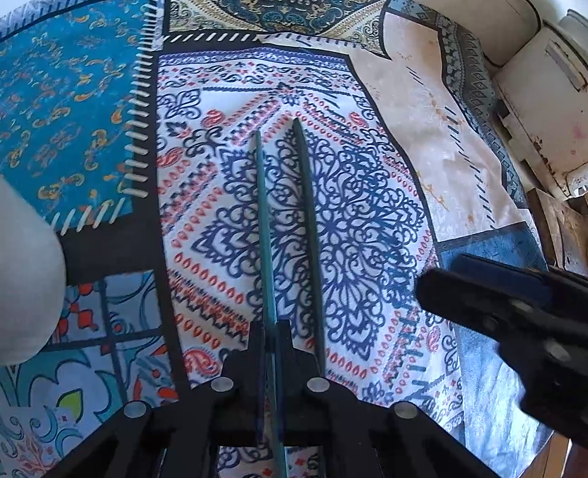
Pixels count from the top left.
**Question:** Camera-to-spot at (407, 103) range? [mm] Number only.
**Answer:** 236

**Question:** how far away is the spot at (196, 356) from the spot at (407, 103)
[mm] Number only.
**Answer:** 271

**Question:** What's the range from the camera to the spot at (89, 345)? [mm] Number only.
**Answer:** 98

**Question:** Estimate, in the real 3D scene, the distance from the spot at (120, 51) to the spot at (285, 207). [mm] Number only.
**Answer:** 194

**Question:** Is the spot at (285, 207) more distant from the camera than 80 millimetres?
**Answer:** Yes.

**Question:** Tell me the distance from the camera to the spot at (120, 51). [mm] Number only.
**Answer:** 160

